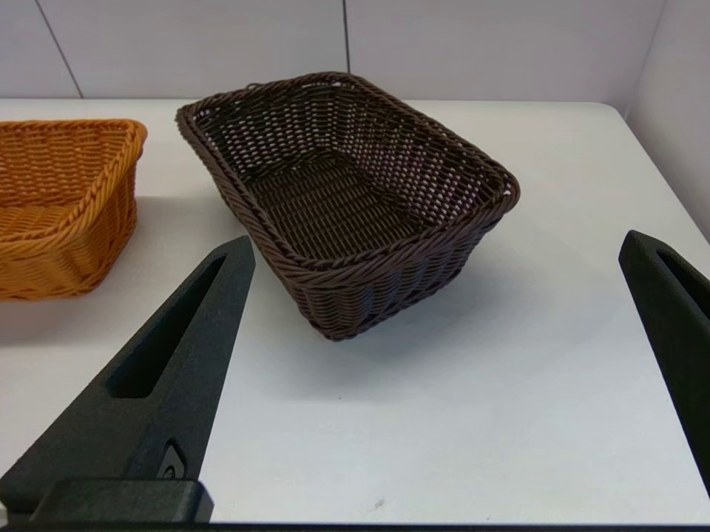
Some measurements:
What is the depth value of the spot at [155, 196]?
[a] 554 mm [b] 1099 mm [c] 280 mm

a

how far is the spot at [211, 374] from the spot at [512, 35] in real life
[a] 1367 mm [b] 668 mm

b

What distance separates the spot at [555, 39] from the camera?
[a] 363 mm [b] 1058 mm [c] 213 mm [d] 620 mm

d

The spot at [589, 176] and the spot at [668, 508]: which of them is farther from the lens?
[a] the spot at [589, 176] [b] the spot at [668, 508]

a

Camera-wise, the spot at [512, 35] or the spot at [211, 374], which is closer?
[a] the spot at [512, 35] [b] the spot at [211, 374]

b

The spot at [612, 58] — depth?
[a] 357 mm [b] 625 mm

b

